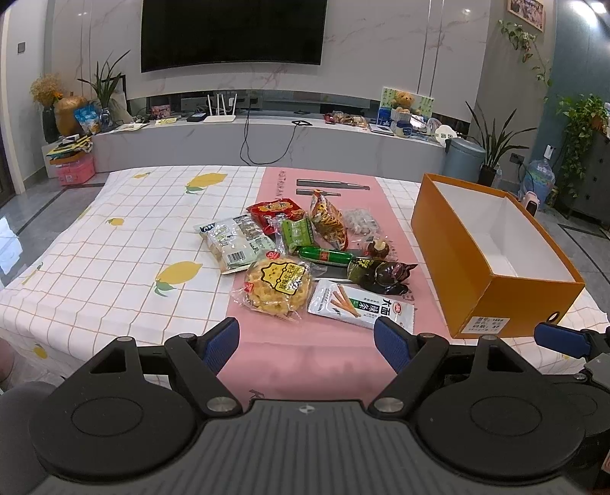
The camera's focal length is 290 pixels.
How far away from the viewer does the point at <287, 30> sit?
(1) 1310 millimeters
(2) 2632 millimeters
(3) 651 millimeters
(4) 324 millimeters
1
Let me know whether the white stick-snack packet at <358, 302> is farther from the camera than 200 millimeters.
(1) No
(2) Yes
2
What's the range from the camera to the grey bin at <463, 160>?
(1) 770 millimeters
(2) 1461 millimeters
2
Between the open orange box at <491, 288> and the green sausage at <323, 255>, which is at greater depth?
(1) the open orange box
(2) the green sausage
2
